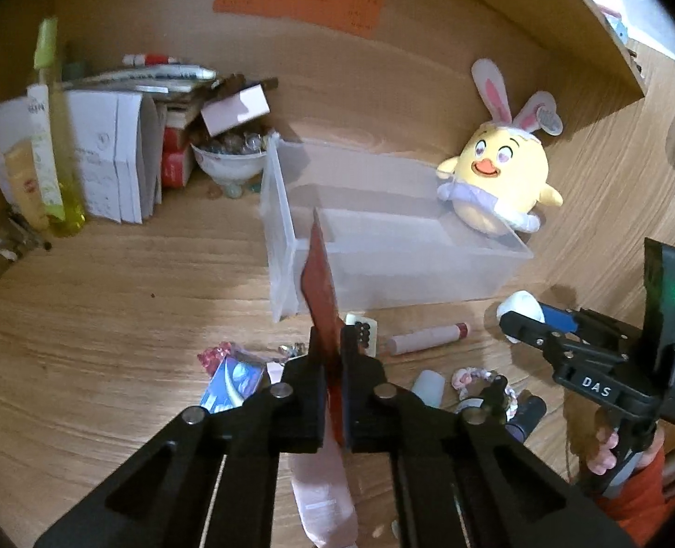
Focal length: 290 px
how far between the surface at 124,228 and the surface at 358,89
about 33.9 cm

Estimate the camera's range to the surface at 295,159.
about 27.9 cm

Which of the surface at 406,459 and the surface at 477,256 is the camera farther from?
the surface at 477,256

